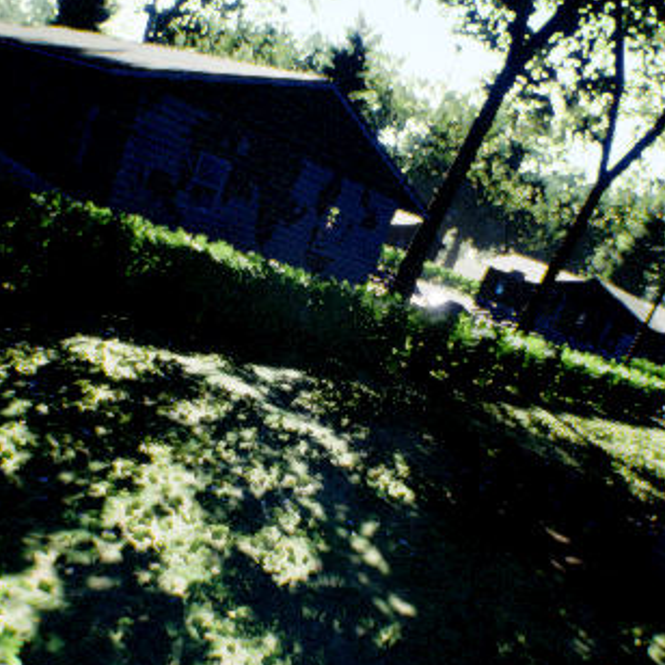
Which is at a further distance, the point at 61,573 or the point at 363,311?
the point at 363,311

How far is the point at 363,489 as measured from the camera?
9456 millimetres

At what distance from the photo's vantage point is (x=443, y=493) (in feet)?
34.5

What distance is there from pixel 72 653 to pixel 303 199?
59.8 feet

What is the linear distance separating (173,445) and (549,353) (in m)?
18.3

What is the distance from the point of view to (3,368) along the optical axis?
844cm

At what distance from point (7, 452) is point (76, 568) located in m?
1.77

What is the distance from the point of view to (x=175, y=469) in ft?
25.1

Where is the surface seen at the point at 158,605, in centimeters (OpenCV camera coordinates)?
(-137, 215, 527)

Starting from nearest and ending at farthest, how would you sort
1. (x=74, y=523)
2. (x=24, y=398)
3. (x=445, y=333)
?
(x=74, y=523), (x=24, y=398), (x=445, y=333)

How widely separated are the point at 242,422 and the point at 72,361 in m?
2.57

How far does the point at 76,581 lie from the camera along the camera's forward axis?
5148 mm

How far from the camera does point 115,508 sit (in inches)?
252

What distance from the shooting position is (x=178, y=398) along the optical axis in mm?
10024

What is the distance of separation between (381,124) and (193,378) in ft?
199

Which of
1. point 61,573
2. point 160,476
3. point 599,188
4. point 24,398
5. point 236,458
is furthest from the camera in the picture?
point 599,188

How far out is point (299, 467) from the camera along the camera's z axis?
9280 mm

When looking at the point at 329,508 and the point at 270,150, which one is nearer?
the point at 329,508

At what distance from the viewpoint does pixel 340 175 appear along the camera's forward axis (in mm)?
22165

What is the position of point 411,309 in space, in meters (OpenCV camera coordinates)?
(2.03, -0.55, 18.22)

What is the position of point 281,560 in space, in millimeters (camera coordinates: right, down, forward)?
(-510, 2260, 6700)

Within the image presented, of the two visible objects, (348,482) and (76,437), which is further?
(348,482)

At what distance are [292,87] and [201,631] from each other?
17.3 metres
